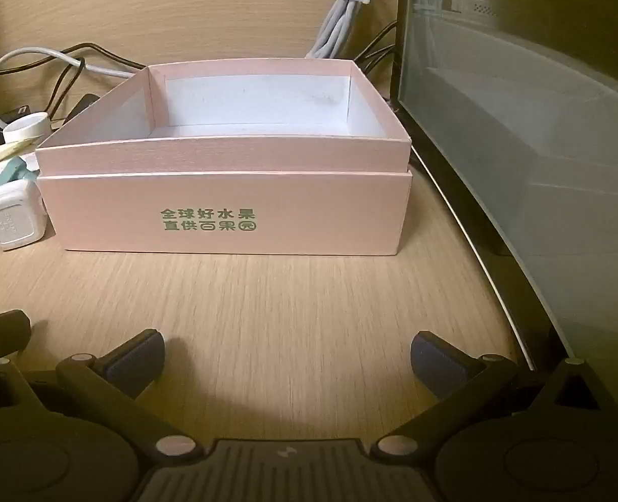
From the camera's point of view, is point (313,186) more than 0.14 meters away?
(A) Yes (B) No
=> A
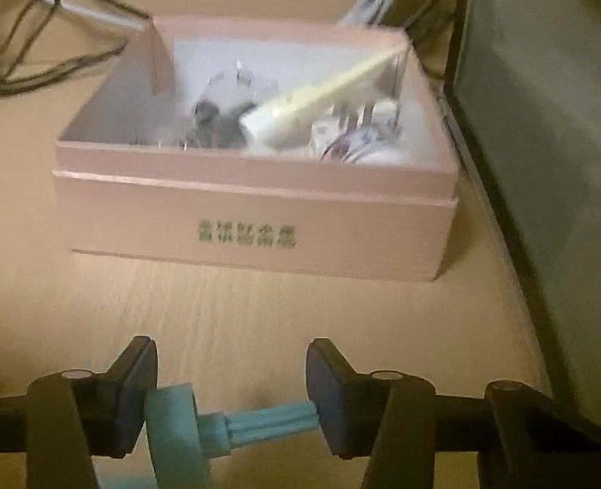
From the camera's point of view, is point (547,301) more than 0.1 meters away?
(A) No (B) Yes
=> B
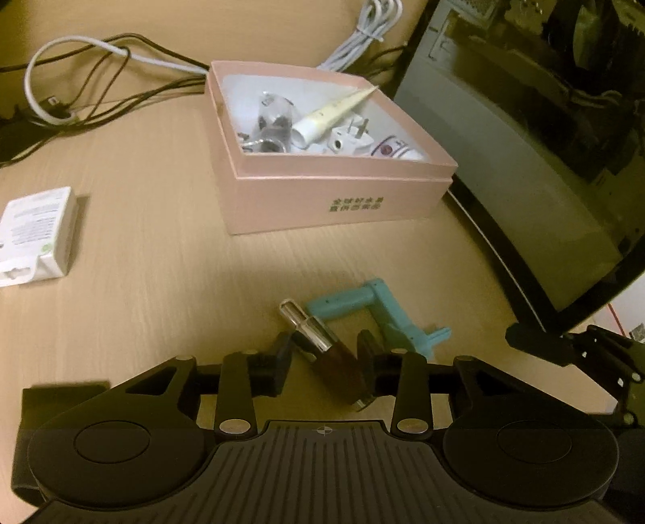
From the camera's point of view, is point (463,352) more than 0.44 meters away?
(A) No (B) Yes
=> A
